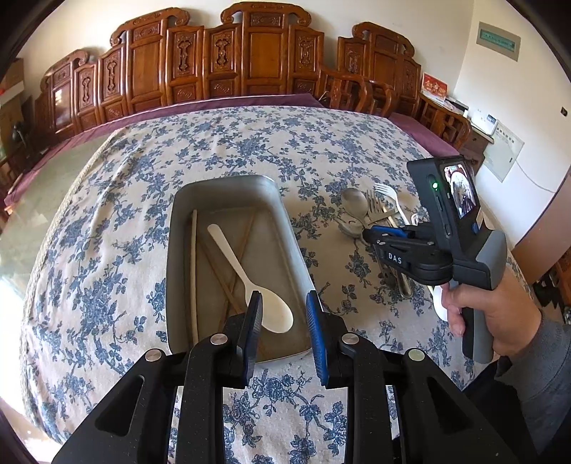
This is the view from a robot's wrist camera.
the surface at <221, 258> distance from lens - 242 mm
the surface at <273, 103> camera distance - 927 mm
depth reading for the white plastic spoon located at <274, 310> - 188 mm
